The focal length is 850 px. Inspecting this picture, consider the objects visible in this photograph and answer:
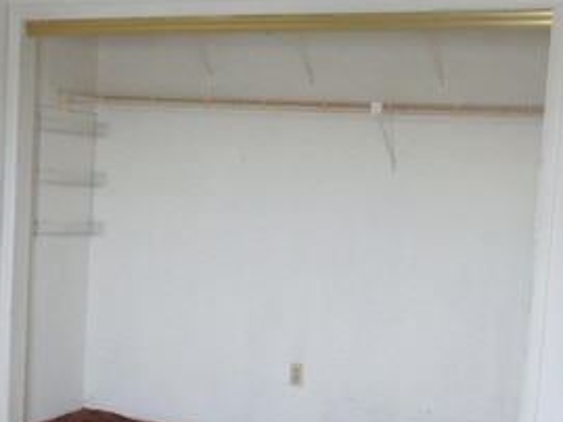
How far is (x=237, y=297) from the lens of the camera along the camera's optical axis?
4.53m

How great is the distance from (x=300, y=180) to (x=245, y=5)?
3.44 feet

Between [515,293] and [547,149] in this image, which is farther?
[515,293]

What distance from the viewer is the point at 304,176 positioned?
4.37 metres

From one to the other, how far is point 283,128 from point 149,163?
816 mm

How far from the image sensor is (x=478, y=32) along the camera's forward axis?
403cm

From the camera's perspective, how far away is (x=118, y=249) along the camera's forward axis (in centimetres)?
478

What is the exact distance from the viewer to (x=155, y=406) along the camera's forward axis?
15.5ft

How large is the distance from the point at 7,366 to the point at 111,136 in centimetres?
140

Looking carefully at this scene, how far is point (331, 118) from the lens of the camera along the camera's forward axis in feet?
14.2

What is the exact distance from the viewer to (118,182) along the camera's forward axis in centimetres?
478

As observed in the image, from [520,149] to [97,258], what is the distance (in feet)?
7.83

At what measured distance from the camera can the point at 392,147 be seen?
418cm

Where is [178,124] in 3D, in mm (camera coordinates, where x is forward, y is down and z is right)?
(4652, -467, -558)

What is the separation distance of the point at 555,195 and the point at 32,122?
254cm

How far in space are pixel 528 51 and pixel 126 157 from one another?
220 cm

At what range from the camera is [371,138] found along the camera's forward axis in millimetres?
4233

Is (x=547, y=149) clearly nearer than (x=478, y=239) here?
Yes

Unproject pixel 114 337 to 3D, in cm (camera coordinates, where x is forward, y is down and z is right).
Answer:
(479, 72, -95)

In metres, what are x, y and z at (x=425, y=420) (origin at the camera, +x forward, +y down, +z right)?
(4.13, 1.04, 0.71)
